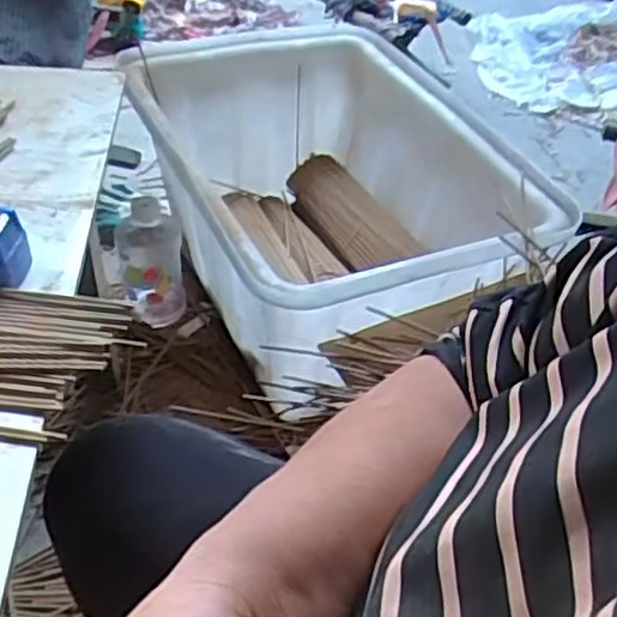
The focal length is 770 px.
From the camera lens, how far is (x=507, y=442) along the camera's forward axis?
261 millimetres

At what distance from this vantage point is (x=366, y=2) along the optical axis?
1.544m

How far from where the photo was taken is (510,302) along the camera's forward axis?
35.3 centimetres

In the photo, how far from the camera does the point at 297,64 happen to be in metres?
1.203

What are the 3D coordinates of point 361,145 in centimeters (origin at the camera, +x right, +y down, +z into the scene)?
(8.5, -26.4, 125.1)

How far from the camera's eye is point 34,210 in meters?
0.647

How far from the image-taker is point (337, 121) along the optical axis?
1.267m

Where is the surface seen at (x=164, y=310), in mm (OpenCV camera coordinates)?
(-209, 3, 1124)

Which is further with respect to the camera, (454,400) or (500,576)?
(454,400)

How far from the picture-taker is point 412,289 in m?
0.844

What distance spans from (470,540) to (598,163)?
4.992ft

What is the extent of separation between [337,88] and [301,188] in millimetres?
172

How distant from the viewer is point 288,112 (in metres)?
1.221

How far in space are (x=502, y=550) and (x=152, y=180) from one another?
1278 millimetres

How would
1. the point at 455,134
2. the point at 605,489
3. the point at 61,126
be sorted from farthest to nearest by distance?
the point at 455,134, the point at 61,126, the point at 605,489

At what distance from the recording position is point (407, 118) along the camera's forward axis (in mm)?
1196

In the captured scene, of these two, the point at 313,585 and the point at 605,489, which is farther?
the point at 313,585

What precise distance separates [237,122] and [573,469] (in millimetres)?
1033

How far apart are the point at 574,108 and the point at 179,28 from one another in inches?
36.42

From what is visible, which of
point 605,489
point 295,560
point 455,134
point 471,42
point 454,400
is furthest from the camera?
point 471,42

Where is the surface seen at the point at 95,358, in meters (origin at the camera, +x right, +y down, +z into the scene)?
(-0.145, 0.034, 0.524)

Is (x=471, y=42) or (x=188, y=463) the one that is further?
(x=471, y=42)

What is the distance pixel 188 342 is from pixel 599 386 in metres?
0.906
